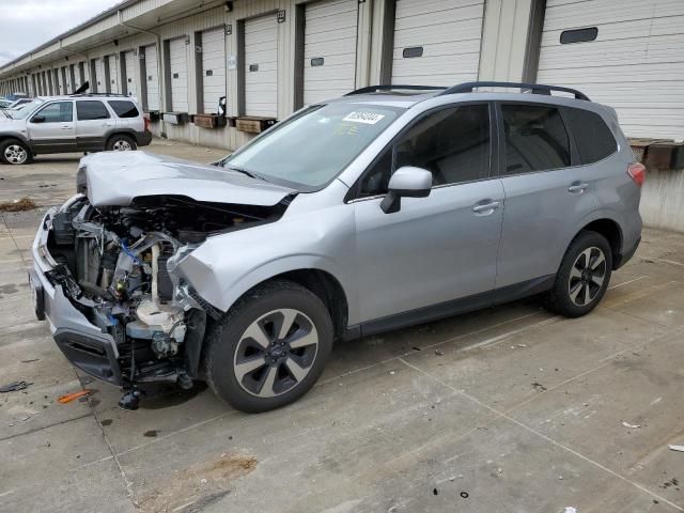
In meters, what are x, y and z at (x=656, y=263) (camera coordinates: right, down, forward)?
(3.64, 0.08, 6.42)

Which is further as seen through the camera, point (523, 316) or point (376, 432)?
point (523, 316)

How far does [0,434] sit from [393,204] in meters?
2.44

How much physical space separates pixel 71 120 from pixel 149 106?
1191 cm

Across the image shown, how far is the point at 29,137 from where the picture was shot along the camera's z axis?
14484 millimetres

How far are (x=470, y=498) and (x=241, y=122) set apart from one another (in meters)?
15.5

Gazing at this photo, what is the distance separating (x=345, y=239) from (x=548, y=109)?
214 centimetres

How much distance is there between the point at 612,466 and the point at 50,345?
11.9 feet

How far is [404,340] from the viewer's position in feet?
13.5

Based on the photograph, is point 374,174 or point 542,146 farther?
point 542,146

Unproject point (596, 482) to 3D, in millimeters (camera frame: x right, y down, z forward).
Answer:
(1196, 1061, 2607)

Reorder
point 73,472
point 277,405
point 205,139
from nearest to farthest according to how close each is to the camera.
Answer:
point 73,472
point 277,405
point 205,139

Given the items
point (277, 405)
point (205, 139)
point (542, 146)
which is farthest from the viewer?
point (205, 139)

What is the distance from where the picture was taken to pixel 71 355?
2.78m

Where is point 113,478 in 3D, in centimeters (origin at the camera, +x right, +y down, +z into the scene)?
(-106, 103, 259)

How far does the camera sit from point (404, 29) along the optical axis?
38.2 feet

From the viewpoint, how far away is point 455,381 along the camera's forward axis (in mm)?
3539

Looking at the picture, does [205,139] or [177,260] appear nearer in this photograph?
[177,260]

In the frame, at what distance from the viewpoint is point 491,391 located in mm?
3424

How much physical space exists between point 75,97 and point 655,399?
609 inches

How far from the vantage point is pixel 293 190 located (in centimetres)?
317

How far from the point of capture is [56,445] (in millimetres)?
2822

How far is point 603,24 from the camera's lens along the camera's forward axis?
8312 mm
